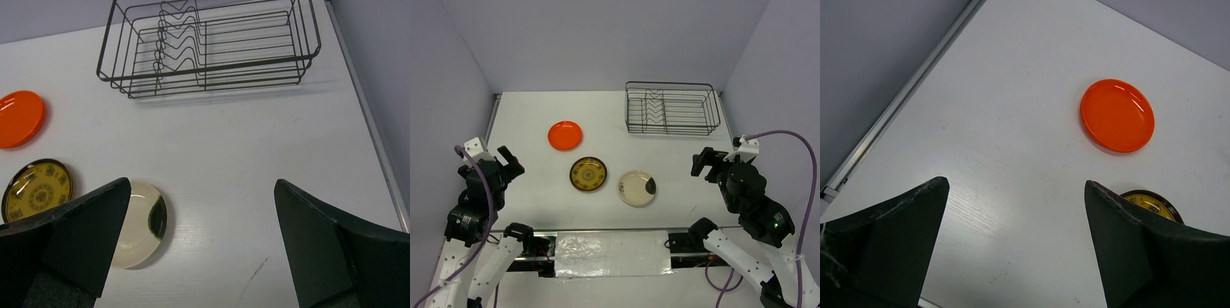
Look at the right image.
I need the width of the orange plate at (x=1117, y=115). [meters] Roughly 0.152 m.
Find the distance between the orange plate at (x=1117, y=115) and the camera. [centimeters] Roughly 48.8 cm.
